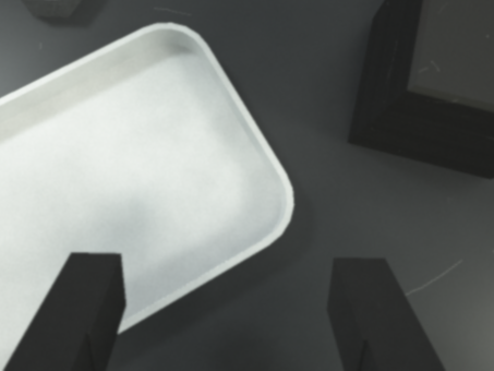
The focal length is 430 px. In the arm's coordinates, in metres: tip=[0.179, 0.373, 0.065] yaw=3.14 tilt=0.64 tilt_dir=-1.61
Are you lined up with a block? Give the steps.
Block: pixel (436, 66)
Going straight down, the gripper lands at: (222, 274)
Offset right in the picture ≈ 0.056 m
Offset up in the picture ≈ 0.057 m
Picture right, in the arm's axes = (cos(yaw), sin(yaw)) = (cos(3.14), sin(3.14)) = (-1.000, 0.002)
Picture up, in the arm's axes = (-sin(yaw), cos(yaw)) = (-0.002, -1.000)
Move = offset right × picture right + offset up × picture up = 0.056 × (-1.000, 0.002) + 0.057 × (-0.002, -1.000) = (-0.056, -0.057) m
Goal = tip + move = (0.179, 0.373) + (-0.056, -0.057) = (0.123, 0.316) m
Length of the move = √((-0.056)² + (-0.057)²) = 0.080 m
Lined up (within 0.02 m)? 0.080 ≥ 0.02, so no
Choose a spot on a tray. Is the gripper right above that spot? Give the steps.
Tray: pixel (101, 183)
Going straight down, the gripper lands at: (222, 274)
Offset right in the picture ≈ -0.046 m
Offset up in the picture ≈ 0.032 m
Picture right, in the arm's axes = (cos(yaw), sin(yaw)) = (cos(3.14), sin(3.14)) = (-1.000, 0.002)
Picture up, in the arm's axes = (-sin(yaw), cos(yaw)) = (-0.002, -1.000)
Move = offset right × picture right + offset up × picture up = -0.046 × (-1.000, 0.002) + 0.032 × (-0.002, -1.000) = (0.046, -0.032) m
Goal = tip + move = (0.179, 0.373) + (0.046, -0.032) = (0.225, 0.341) m
Length of the move = √(0.046² + (-0.032)²) = 0.056 m
Lined up (within 0.02 m)? 0.056 ≥ 0.02, so no
